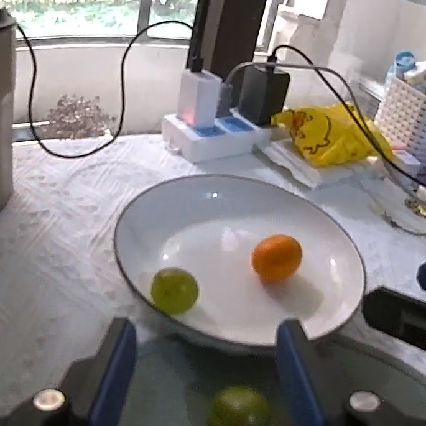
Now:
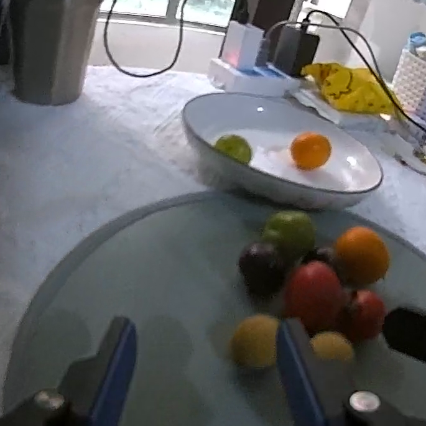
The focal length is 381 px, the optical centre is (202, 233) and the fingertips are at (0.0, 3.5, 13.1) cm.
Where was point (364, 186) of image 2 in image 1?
[342, 308]
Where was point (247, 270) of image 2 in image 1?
out of view
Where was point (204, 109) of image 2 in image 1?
[146, 212]
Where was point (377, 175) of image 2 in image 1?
[360, 279]
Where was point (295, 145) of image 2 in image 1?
[257, 254]
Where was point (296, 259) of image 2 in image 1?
out of view
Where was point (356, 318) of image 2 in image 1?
out of view
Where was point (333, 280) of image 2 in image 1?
out of view
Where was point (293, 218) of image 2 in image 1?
[242, 403]
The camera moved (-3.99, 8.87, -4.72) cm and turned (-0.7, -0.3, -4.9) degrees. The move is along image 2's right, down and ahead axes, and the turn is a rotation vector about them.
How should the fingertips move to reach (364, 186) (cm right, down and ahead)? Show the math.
In image 1: (342, 308)
Lens distortion: noticeable, but triangulation still works here
Without the rotation = (342, 308) rotated by (0.7, 0.3, 4.9) degrees = (337, 315)
Shift in y = 315 - 186 = 129 px
Pixels from centre = 315 - 233 = 82 px
Depth = (focal length * move down - pixels from centre * move ahead) / shift = (381 * 8.87 - 82 * (-4.72)) / 129 = (3379.47 - (-387.04)) / 129 = 3766.51 / 129 = 29.2 cm
Right of the camera ~ 13.3 cm
Down from the camera ~ -3.8 cm
From the fingertips = (right, down, depth) - fingertips = (13.3, -3.8, 29.2) - (0.0, 3.5, 13.1) = (13.3, -7.3, 16.1) cm
Between the fingers? no
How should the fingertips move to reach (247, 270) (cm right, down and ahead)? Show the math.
In image 1: out of view, so can't triangulate
Depth by eye ~ 19.4 cm
Right of the camera = (x - centre x) * depth / focal length = (247 - 202) * 19.4 / 381 = 2.3 cm
Down from the camera = (y - centre y) * depth / focal length = (270 - 233) * 19.4 / 381 = 1.9 cm
From the fingertips = (right, down, depth) - fingertips = (2.3, 1.9, 19.4) - (0.0, 3.5, 13.1) = (2.3, -1.6, 6.3) cm
Between the fingers? no
